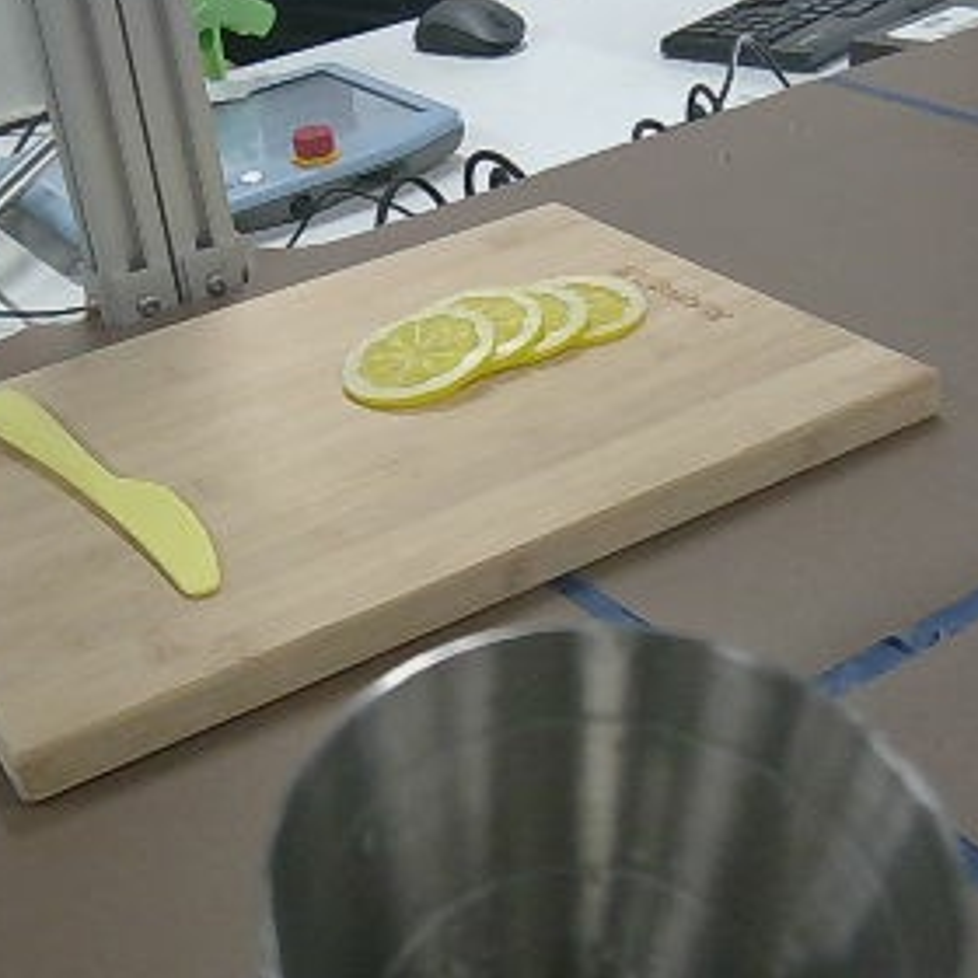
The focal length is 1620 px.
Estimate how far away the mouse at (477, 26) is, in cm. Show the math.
True size: about 9.5 cm
Edge pixels: (417, 26), (525, 26)
Size in the image = 525 - 417 = 108 px
Depth = focal length * true size / size in the image = 1620 * 9.5 / 108 = 142.5 cm
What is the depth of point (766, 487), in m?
0.531
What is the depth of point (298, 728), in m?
0.452
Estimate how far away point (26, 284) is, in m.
1.050
